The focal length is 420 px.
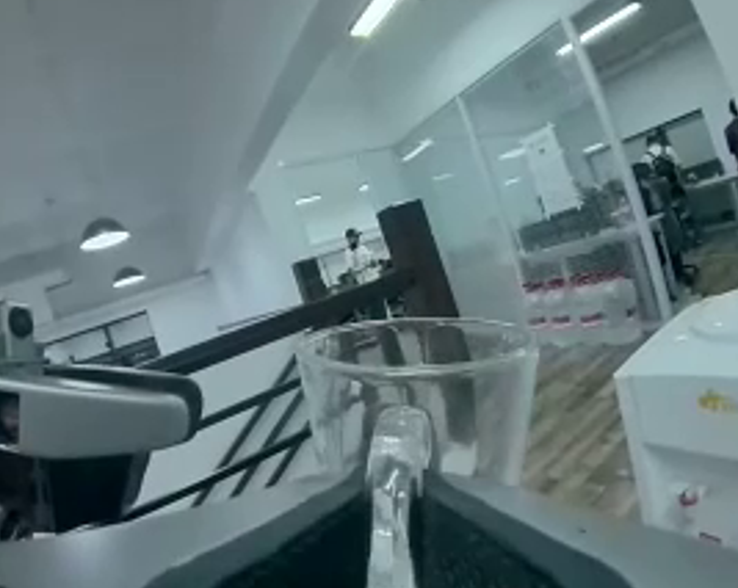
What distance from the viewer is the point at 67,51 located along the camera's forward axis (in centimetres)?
267.2

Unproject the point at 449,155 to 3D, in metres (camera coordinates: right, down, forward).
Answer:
(0.779, -1.353, 3.894)

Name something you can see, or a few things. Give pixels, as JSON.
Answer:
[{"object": "clear glass cup", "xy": [421, 376]}]

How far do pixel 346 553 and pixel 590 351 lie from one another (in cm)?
308.9

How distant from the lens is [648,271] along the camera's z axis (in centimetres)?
256.2

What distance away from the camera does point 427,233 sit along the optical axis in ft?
5.433

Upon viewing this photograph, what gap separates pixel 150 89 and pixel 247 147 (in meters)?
1.855

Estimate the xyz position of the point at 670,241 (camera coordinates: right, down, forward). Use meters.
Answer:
(2.578, -0.428, 3.056)

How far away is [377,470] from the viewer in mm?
104

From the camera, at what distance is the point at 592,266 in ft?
9.735

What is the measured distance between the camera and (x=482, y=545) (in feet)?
0.256

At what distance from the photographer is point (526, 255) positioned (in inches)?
136.91

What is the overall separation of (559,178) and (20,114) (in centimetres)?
477.0

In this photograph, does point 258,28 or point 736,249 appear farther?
point 736,249

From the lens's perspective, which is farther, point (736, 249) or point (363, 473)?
point (736, 249)

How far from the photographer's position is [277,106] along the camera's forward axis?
90.54 inches

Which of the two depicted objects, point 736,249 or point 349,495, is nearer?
point 349,495

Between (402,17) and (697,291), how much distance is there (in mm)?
3502
